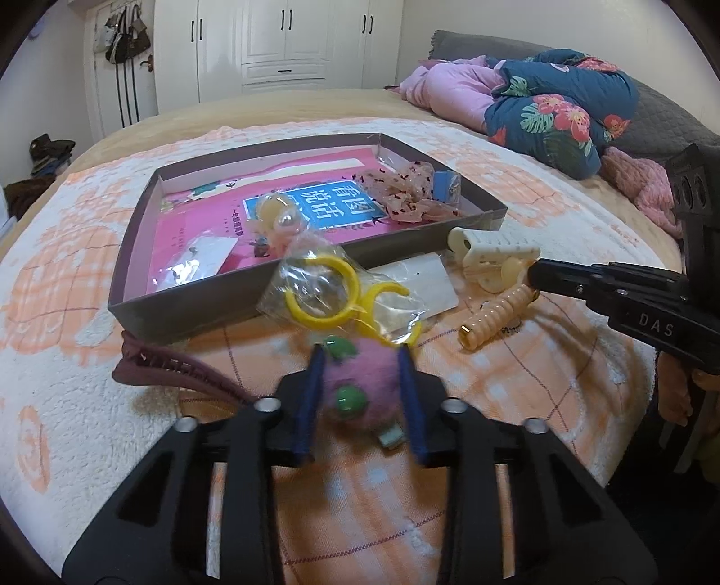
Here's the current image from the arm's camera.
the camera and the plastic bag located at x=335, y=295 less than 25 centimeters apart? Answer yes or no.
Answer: yes
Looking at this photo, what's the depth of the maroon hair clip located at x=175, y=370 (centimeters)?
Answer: The depth is 9 centimeters.
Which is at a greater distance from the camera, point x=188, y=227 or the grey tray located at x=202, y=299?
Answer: Point x=188, y=227, it's more distant.
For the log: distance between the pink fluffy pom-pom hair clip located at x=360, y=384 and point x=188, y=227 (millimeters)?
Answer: approx 215 millimeters
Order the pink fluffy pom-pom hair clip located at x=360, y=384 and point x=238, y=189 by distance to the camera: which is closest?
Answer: The pink fluffy pom-pom hair clip located at x=360, y=384 is closer to the camera.
